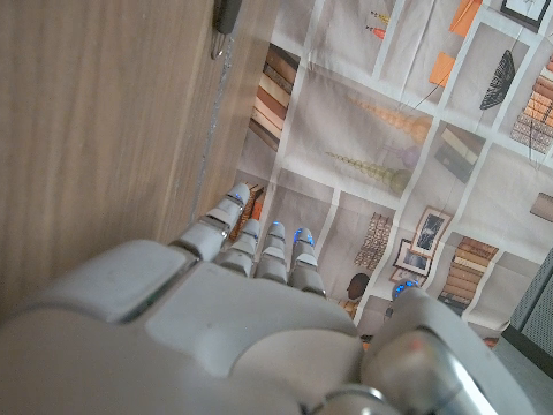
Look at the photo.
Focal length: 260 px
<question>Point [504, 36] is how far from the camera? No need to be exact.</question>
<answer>Its depth is about 0.48 m.</answer>
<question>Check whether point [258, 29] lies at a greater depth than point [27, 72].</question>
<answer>yep</answer>
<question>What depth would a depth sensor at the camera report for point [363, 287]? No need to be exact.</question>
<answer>The depth is 0.63 m.</answer>
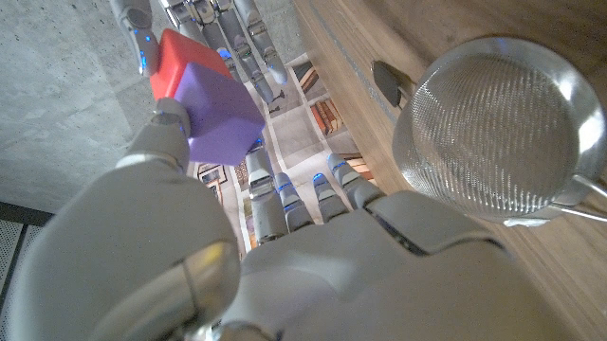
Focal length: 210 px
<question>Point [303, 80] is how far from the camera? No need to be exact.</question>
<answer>Its depth is about 0.82 m.</answer>
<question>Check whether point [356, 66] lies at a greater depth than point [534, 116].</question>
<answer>yep</answer>
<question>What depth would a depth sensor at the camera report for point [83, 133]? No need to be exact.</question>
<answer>The depth is 0.86 m.</answer>
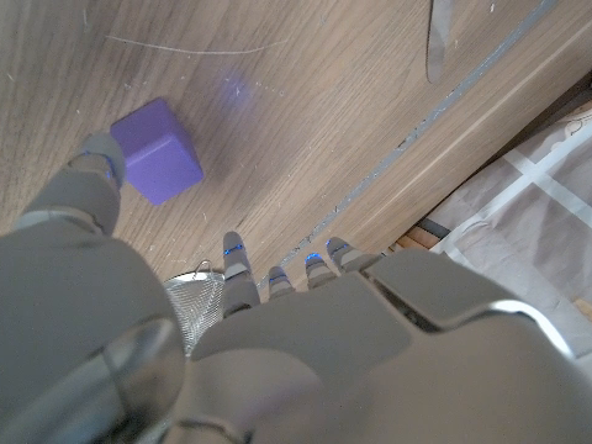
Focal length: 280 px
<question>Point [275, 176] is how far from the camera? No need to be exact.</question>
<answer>Its depth is about 0.29 m.</answer>
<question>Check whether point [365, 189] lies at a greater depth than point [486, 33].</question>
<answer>yep</answer>
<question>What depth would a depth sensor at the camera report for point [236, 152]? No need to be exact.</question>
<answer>The depth is 0.24 m.</answer>
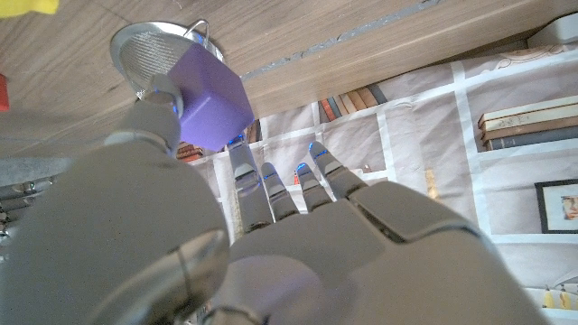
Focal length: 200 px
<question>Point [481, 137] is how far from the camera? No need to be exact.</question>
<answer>Its depth is about 0.42 m.</answer>
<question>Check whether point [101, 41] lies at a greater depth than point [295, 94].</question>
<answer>nope</answer>
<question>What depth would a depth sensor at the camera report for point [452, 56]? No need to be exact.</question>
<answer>The depth is 0.44 m.</answer>
